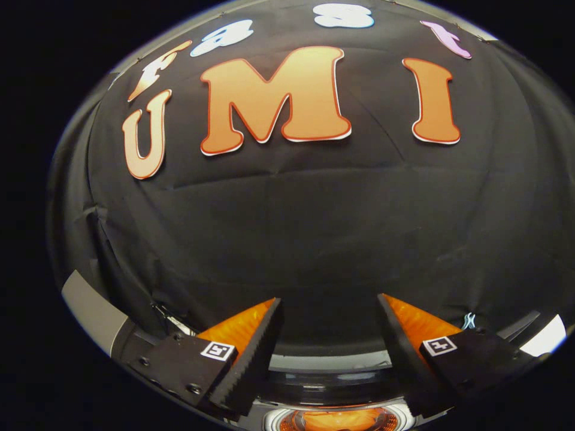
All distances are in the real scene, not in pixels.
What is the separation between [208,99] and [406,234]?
720mm

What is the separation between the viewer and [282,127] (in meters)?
0.418

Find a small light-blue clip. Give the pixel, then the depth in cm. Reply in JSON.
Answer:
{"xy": [469, 321], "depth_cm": 55.2}

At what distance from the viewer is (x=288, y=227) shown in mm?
513

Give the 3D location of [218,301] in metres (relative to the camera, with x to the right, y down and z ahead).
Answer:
(-0.319, 0.418, 0.719)

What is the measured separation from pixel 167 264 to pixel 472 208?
117.6 centimetres

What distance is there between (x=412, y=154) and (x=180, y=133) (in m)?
0.651

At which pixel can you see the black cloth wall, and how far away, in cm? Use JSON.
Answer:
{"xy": [329, 239], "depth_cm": 50.6}

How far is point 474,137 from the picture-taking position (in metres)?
0.303

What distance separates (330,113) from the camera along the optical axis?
1.266 ft

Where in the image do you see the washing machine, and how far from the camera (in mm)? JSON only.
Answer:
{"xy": [329, 362], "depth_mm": 740}

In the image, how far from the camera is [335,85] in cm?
35.2

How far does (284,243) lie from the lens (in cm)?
53.5

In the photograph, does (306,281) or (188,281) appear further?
(188,281)

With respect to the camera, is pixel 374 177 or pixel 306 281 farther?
pixel 306 281

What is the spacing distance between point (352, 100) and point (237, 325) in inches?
19.89

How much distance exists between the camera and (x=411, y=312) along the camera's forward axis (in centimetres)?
9.2

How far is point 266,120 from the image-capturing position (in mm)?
416

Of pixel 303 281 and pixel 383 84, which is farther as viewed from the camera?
pixel 303 281

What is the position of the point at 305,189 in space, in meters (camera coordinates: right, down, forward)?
(0.042, -0.073, 0.468)
